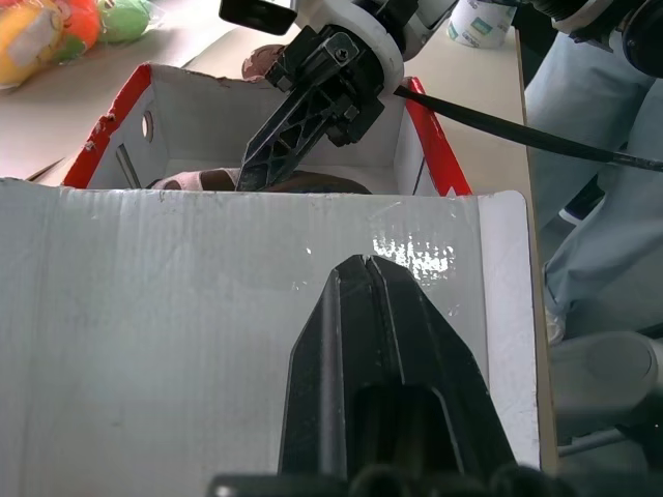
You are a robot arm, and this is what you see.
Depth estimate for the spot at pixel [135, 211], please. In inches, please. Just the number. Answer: 4.9
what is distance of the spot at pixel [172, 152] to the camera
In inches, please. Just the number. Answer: 11.8
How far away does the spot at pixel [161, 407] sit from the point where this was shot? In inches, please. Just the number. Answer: 4.4
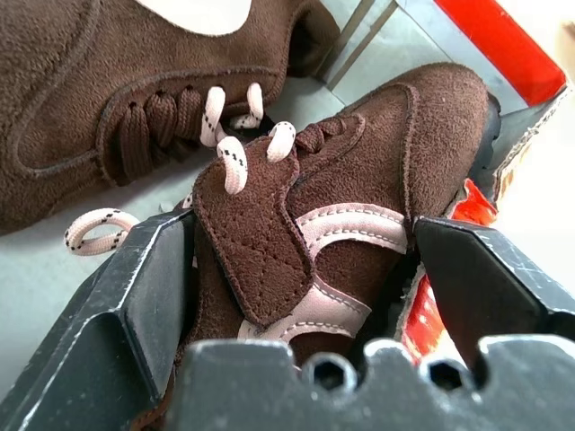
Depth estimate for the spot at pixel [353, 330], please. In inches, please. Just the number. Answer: 3.9
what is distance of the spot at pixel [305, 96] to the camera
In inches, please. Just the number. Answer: 6.7
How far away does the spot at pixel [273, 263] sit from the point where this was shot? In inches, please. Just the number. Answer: 3.7
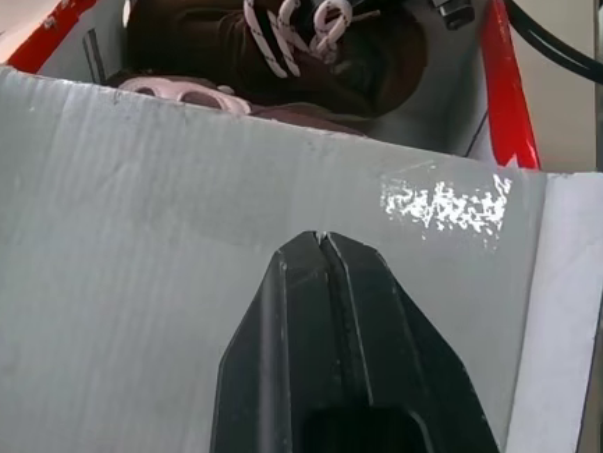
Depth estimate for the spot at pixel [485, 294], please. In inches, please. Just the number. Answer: 5.0
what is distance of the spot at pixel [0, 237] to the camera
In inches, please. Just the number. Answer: 5.3
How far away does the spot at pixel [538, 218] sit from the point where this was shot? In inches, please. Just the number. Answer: 5.1
